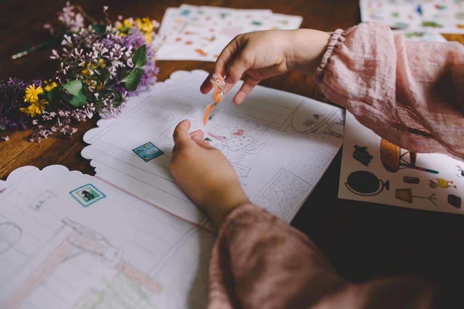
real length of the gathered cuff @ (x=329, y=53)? I'd put the gathered cuff @ (x=329, y=53) at 5.2 cm.
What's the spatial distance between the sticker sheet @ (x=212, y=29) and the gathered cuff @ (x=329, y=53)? It comes to 26.7 cm.
